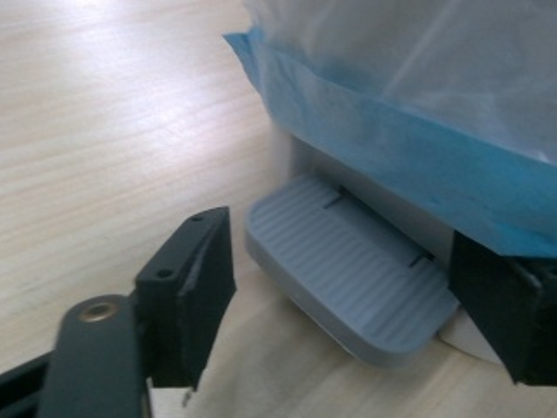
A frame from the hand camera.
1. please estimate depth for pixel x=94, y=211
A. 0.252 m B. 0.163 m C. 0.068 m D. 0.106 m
B
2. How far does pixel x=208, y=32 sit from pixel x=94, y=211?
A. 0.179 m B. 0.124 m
A
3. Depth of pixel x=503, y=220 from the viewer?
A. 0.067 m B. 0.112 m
A
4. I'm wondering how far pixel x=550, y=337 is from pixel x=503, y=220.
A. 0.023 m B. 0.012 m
A
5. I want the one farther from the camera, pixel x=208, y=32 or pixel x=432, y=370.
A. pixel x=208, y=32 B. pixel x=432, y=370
A
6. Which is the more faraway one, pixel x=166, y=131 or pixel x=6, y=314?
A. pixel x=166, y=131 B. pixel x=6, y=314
A
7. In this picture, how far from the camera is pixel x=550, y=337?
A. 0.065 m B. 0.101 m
A
